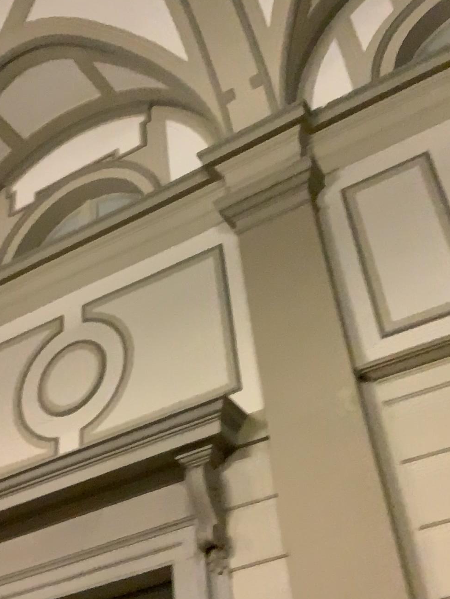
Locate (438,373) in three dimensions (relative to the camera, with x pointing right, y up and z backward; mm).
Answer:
(1132, -395, -3952)

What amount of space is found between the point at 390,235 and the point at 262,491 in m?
1.74

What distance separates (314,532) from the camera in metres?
3.71

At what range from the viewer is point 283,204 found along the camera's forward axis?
5.01 meters

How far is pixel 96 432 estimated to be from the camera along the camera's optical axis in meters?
4.94

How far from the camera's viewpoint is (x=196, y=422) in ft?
14.0

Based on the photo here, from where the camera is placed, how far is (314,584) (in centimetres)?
358

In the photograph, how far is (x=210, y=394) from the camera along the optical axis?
4.34m

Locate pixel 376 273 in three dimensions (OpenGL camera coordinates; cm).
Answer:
(91, 15, -449)

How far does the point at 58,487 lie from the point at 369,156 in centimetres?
297

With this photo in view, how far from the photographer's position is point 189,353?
4959mm

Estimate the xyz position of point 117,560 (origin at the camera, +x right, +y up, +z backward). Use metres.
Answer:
(-0.64, -1.55, -4.36)

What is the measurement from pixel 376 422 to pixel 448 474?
464mm

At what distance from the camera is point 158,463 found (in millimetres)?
4515

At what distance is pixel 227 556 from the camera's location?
3.97 meters
